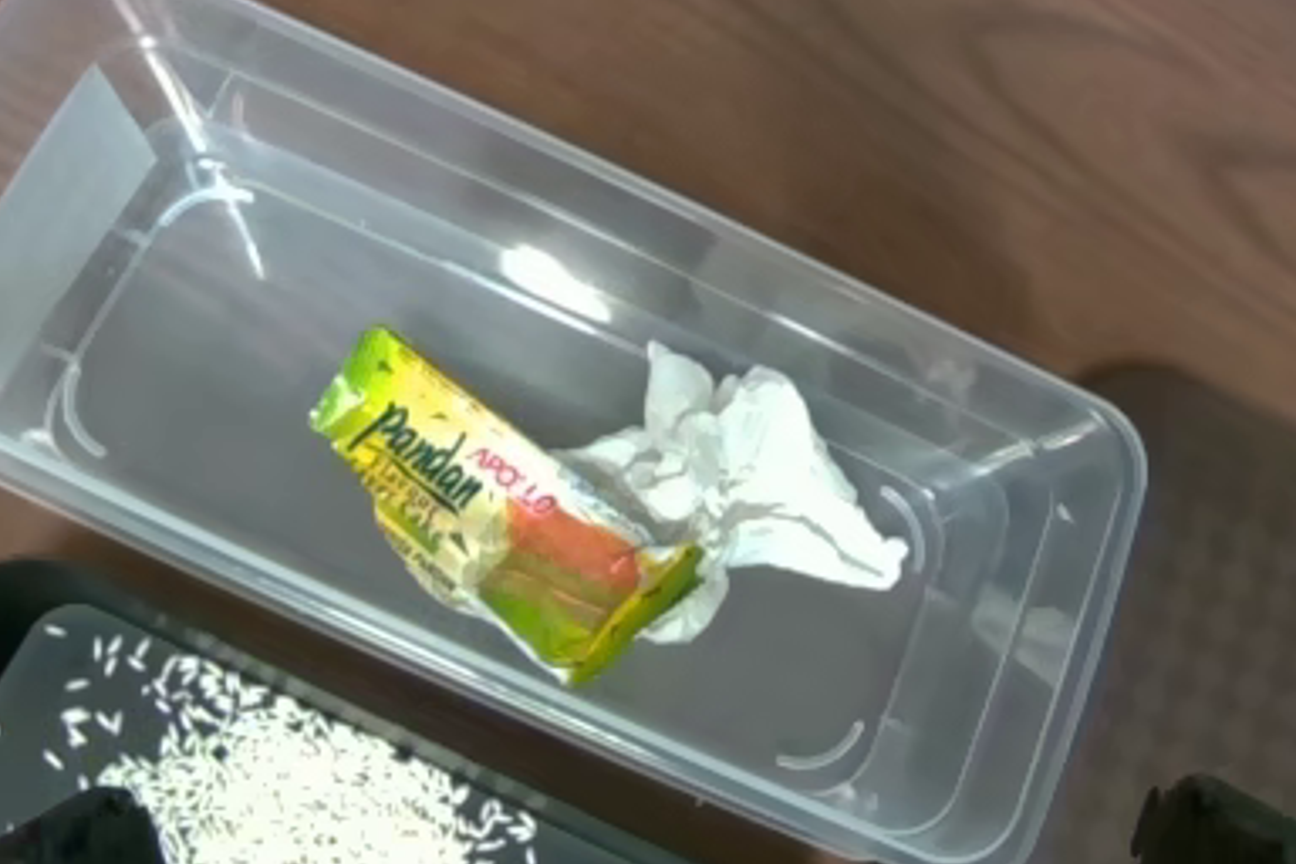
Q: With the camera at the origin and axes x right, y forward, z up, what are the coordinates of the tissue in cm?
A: (2.6, 33.9, -0.6)
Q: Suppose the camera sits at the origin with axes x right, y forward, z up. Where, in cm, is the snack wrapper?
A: (-3.8, 33.5, -2.9)
